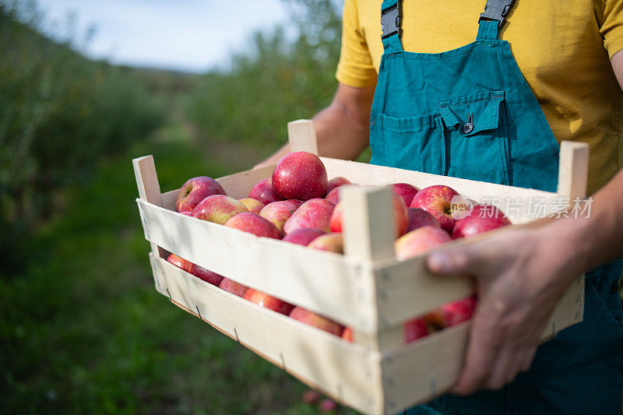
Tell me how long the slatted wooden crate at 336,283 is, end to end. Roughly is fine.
19 inches.
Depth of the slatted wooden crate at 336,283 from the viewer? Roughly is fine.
30 inches.
